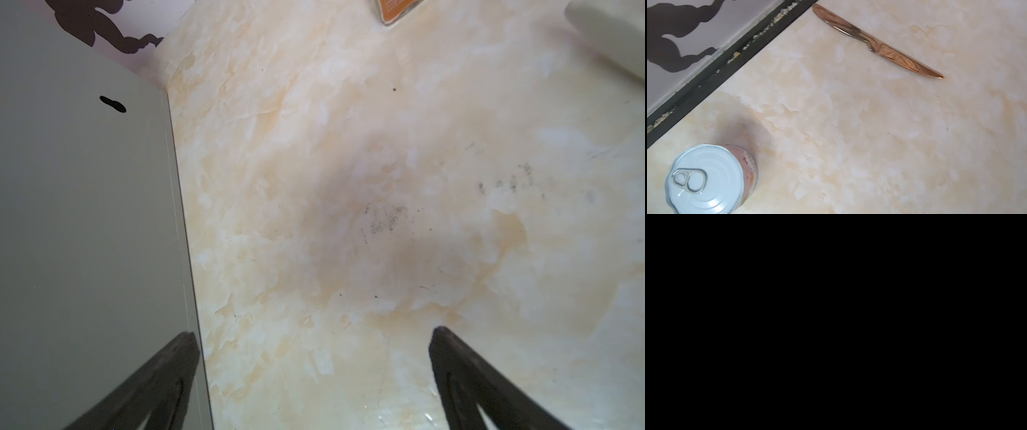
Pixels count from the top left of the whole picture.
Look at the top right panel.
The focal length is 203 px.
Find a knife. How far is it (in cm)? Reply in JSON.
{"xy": [875, 43], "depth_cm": 30.2}
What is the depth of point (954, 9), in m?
0.326
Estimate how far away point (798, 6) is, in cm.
32.7
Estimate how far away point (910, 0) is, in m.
0.320
